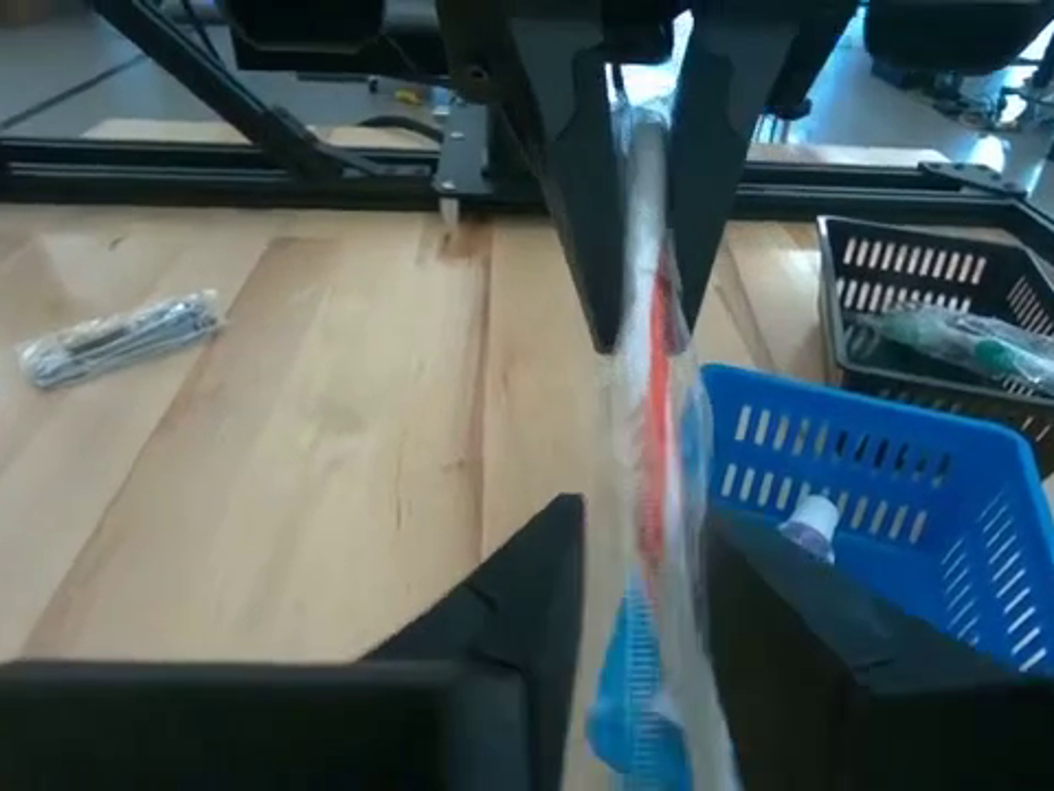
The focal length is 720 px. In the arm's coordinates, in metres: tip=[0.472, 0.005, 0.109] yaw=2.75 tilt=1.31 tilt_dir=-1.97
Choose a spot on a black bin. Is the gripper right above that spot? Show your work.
Black bin: pixel (888, 264)
Spot straight below the gripper: (651, 521)
Gap right in the picture ≈ 0.164 m
Gap up in the picture ≈ 0.293 m
Picture right, in the arm's axes = (cos(yaw), sin(yaw)) = (cos(2.75), sin(2.75)) = (-0.924, 0.382)
Picture up, in the arm's axes = (-sin(yaw), cos(yaw)) = (-0.382, -0.924)
Move = gap right · picture right + gap up · picture up = 0.164 · (-0.924, 0.382) + 0.293 · (-0.382, -0.924) = (-0.263, -0.208) m
Goal = tip + move = (0.472, 0.005) + (-0.263, -0.208) = (0.209, -0.203) m
Distance to move = √((-0.263)² + (-0.208)²) = 0.335 m
Lined up (within 0.02 m)? 0.335 ≥ 0.02, so no
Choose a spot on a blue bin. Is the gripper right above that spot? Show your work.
Blue bin: pixel (947, 541)
Spot straight below the gripper: (651, 521)
Gap right in the picture ≈ 0.124 m
Gap up in the picture ≈ 0.100 m (measured parallel to the ground, though from here the point appears below the landing spot)
Picture right, in the arm's axes = (cos(yaw), sin(yaw)) = (cos(2.75), sin(2.75)) = (-0.924, 0.382)
Picture up, in the arm's axes = (-sin(yaw), cos(yaw)) = (-0.382, -0.924)
Move = gap right · picture right + gap up · picture up = 0.124 · (-0.924, 0.382) + 0.100 · (-0.382, -0.924) = (-0.153, -0.045) m
Goal = tip + move = (0.472, 0.005) + (-0.153, -0.045) = (0.319, -0.040) m
Distance to move = √((-0.153)² + (-0.045)²) = 0.159 m
Lined up (within 0.02 m)? 0.159 ≥ 0.02, so no
